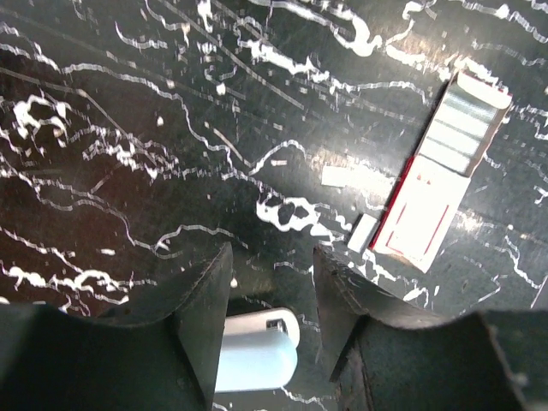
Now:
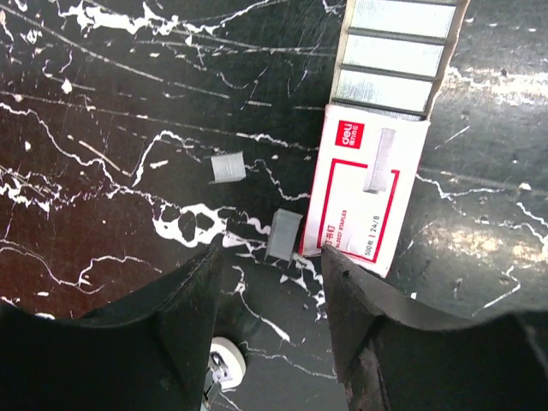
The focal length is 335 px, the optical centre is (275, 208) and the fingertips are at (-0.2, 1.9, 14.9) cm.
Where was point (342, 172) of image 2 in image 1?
[414, 199]
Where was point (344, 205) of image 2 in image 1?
[410, 221]
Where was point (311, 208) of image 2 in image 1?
[388, 219]
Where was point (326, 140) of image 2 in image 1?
[409, 177]
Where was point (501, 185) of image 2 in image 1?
[498, 224]
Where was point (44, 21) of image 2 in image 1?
[222, 42]
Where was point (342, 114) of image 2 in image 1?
[422, 163]
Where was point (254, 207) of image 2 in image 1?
[344, 208]
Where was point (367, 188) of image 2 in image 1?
[427, 212]
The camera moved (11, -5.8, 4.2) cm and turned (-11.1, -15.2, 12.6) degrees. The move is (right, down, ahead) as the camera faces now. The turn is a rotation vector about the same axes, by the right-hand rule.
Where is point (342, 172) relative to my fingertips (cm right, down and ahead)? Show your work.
Match in image 1: (414, 199)
Lens distortion: small
Without the rotation = (414, 199) rotated by (11.1, 15.2, -12.6) degrees = (527, 78)
Shift in x = 527 - 342 = 185 px
Pixels from centre = 527 - 275 = 252 px
Depth = (focal length · move right - pixels from centre · move ahead) / shift = (335 · 11 - 252 · 4.2) / 185 = (3685 - 1058.4) / 185 = 2626.6 / 185 = 14.2 cm
Right of the camera = (x - centre x) · depth / focal length = (342 - 275) · 14.2 / 335 = 2.8 cm
Down from the camera = (y - centre y) · depth / focal length = (172 - 208) · 14.2 / 335 = -1.5 cm
From the fingertips = (right, down, depth) - fingertips = (2.8, -1.5, 14.2) - (-0.2, 1.9, 14.9) = (3.0, -3.4, -0.7) cm
Between the fingers? no
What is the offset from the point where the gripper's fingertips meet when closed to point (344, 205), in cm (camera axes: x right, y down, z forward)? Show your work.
Match in image 1: (410, 221)
Lens distortion: small
Without the rotation = (410, 221) rotated by (11.1, 15.2, -12.6) degrees = (525, 106)
Shift in x = 525 - 344 = 181 px
Pixels from centre = 525 - 275 = 250 px
Depth = (focal length · move right - pixels from centre · move ahead) / shift = (335 · 11 - 250 · 4.2) / 181 = (3685 - 1050) / 181 = 2635 / 181 = 14.6 cm
Right of the camera = (x - centre x) · depth / focal length = (344 - 275) · 14.6 / 335 = 3.0 cm
Down from the camera = (y - centre y) · depth / focal length = (205 - 208) · 14.6 / 335 = -0.1 cm
From the fingertips = (right, down, depth) - fingertips = (3.0, -0.1, 14.6) - (-0.2, 1.9, 14.9) = (3.2, -2.0, -0.3) cm
Between the fingers? maybe
